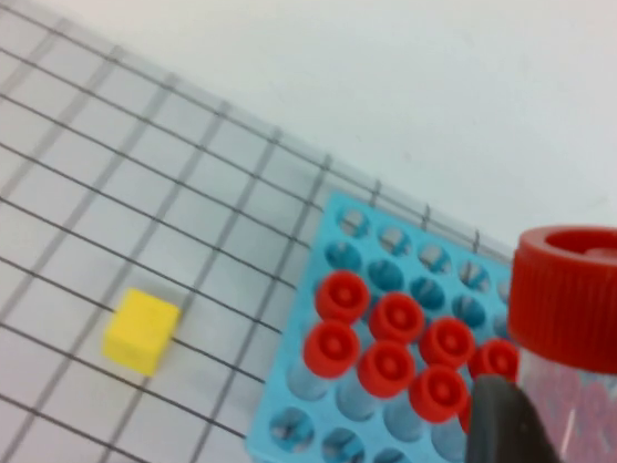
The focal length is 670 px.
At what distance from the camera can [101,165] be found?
1.626 feet

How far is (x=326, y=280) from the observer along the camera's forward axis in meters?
0.414

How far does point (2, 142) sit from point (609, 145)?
1.416ft

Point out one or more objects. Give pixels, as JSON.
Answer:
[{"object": "test tube", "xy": [598, 342]}]

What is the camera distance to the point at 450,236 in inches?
22.44

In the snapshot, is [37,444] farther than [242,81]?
No

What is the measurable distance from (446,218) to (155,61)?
27.9 cm

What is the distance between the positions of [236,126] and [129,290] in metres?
0.176

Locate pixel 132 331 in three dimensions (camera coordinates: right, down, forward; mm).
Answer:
(-105, 60, 402)

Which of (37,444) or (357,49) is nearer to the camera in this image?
(37,444)

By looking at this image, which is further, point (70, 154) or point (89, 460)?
point (70, 154)

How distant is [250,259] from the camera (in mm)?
495

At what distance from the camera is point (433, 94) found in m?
0.496

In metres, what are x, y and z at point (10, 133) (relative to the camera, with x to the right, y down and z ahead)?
(-0.213, -0.070, 0.485)

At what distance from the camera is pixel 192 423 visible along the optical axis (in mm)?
420

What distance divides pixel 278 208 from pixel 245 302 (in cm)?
8.9

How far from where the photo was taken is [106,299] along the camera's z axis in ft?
1.458

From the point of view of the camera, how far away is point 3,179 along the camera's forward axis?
465mm
